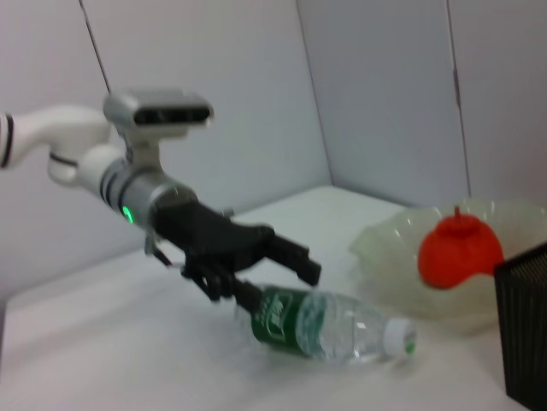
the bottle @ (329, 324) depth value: 0.459 meters.
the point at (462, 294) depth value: 0.472 meters.
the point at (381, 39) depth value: 0.757 meters.
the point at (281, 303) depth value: 0.486 meters.
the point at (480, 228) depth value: 0.542 meters.
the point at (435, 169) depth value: 0.738 meters.
